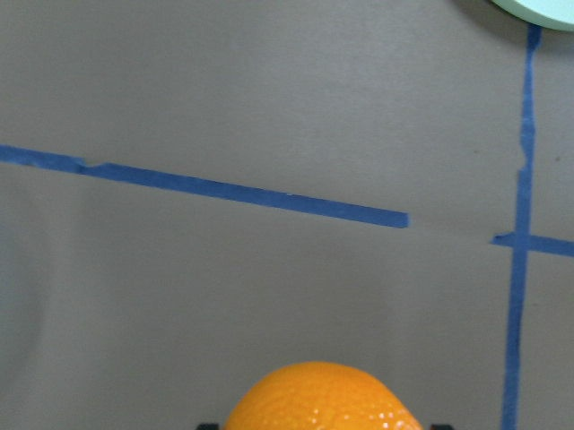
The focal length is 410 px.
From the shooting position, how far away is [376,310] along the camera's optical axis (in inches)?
9.69

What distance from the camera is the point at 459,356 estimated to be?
0.24 metres

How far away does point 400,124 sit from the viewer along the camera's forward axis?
26.3cm

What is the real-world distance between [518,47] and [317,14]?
0.14 m

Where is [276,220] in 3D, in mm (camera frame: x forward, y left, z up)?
(249, 7, -4)

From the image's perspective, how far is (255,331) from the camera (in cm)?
24.0

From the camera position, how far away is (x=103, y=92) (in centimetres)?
25.2

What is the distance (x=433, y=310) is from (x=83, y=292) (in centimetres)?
20.4

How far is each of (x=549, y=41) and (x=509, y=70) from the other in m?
0.04

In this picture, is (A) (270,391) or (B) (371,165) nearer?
(A) (270,391)

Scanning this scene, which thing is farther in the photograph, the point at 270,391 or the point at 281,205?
the point at 281,205

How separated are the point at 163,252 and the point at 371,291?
0.12m

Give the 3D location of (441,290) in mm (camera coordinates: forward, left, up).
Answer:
(250, -93, -47)

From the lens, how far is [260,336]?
24.0cm

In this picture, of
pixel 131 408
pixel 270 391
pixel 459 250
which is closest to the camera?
pixel 270 391

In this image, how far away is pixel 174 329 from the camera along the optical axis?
0.775ft

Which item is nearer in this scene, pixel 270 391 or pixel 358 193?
pixel 270 391

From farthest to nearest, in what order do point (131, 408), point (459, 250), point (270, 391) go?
point (459, 250), point (131, 408), point (270, 391)

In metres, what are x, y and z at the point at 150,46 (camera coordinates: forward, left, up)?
(0.258, 0.086, 0.105)

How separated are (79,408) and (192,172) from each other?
146 millimetres

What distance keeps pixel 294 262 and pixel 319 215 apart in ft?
0.10

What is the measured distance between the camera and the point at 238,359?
0.777 ft

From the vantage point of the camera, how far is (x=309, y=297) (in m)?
0.24
